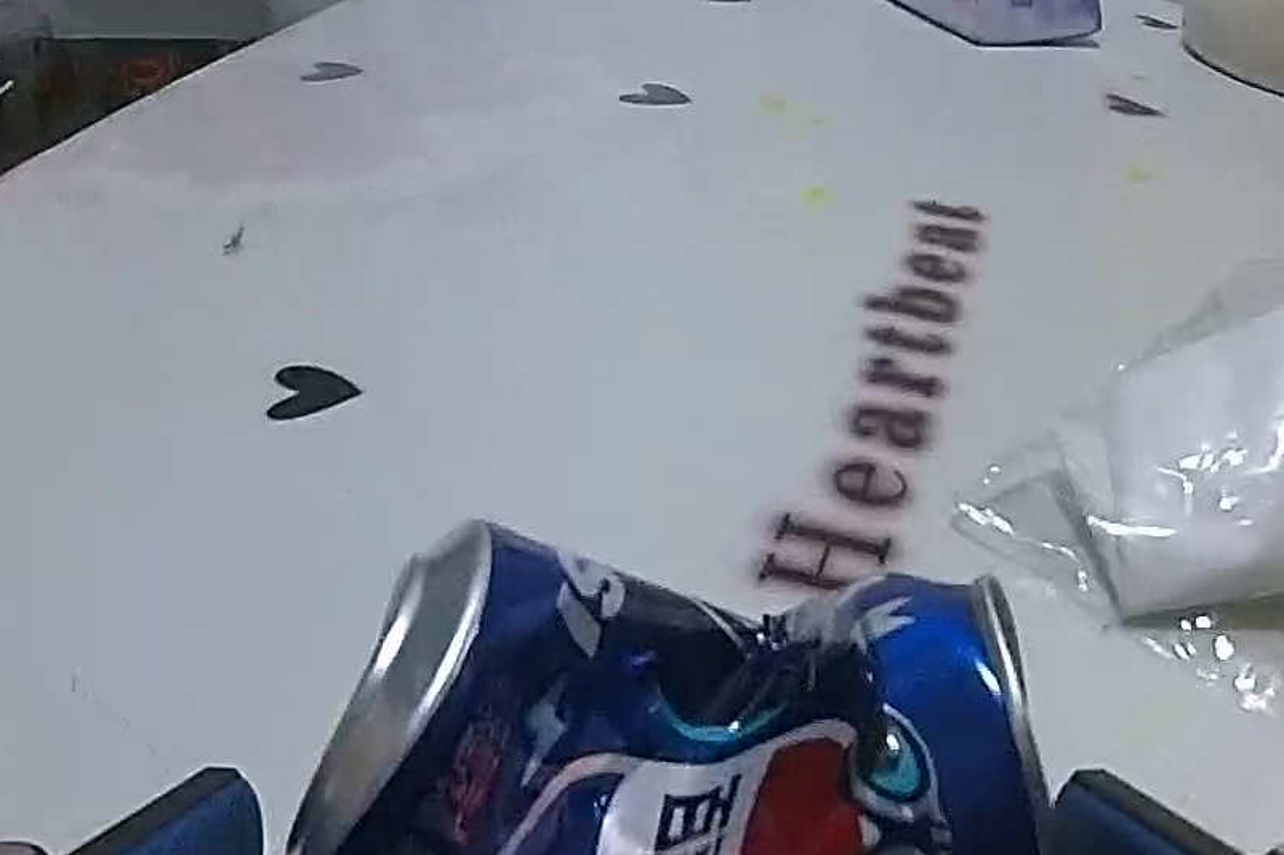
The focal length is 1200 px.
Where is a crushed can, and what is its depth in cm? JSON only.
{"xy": [682, 817], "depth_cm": 13.5}
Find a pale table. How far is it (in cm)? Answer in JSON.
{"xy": [498, 297], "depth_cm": 33.9}
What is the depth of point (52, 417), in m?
0.282
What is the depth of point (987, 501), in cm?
27.0
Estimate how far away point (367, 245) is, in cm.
36.3
